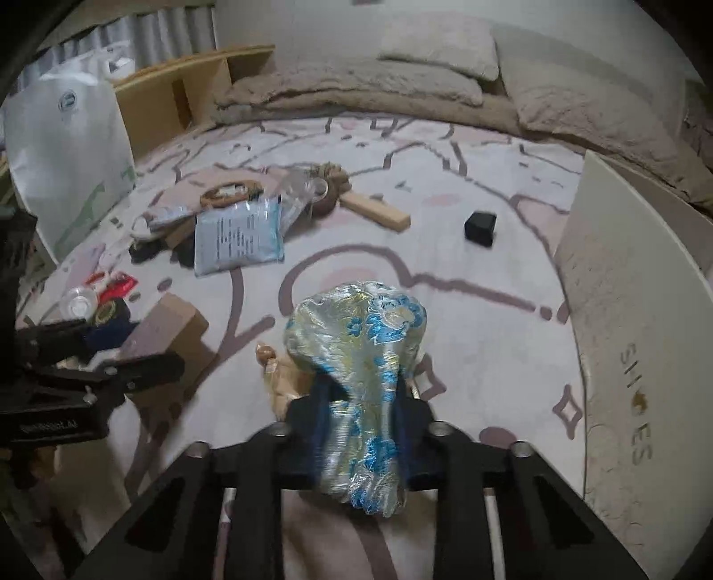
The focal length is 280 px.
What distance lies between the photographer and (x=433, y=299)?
0.631 ft

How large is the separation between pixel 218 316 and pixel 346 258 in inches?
4.62

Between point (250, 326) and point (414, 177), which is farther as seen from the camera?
point (414, 177)

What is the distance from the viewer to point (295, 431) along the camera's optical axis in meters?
0.078

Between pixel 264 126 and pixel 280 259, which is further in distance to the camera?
pixel 264 126

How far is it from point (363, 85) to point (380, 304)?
744mm

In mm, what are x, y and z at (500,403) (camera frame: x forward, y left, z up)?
(137, -82, -56)

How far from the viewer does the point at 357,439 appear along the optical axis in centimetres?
9.2

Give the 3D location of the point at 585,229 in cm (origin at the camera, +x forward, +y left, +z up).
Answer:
(15.5, -17.8, 6.1)

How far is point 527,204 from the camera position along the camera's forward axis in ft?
0.922

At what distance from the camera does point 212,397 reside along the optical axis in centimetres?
15.3

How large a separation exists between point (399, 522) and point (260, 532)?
9.1 cm

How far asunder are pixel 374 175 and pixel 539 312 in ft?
0.902

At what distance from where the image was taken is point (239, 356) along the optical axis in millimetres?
174

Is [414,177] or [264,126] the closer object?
[414,177]

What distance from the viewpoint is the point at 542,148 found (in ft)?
1.337

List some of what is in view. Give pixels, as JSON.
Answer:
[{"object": "white shoe box", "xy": [624, 321]}]

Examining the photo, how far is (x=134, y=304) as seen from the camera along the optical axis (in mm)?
220
